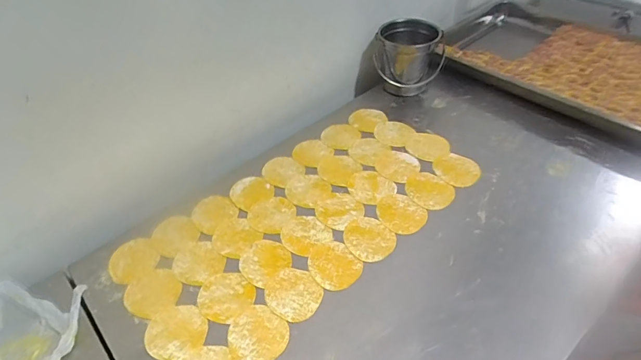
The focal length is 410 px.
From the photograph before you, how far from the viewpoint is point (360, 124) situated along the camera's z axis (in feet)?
2.87

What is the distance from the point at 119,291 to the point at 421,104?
69.3cm

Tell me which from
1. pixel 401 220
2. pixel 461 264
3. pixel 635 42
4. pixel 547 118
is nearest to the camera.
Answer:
pixel 461 264

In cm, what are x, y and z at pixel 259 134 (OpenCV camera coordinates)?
(-12.8, -9.5, 85.6)

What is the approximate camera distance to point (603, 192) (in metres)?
0.70

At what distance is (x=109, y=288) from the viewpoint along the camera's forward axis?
0.62m

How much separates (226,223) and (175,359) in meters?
0.23

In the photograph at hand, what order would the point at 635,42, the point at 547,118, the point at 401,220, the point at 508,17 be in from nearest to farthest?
the point at 401,220, the point at 547,118, the point at 635,42, the point at 508,17

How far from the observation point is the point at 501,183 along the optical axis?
72.8cm

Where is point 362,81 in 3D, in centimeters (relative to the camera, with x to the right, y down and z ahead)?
(9.7, -22.8, 95.0)

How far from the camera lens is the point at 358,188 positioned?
0.74 meters

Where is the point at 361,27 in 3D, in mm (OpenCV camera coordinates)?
(116, -431, 1158)

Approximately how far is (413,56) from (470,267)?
45.3 centimetres

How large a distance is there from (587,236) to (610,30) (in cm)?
65.5

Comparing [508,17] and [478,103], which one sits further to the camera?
[508,17]

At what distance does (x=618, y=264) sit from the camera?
60.5 centimetres

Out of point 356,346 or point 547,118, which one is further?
point 547,118

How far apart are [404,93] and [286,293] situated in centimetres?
54.9

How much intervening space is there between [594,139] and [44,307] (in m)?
0.96

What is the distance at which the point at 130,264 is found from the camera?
648mm

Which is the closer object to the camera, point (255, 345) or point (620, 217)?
point (255, 345)

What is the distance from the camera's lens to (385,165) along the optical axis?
2.539 ft

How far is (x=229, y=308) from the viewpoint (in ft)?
1.94
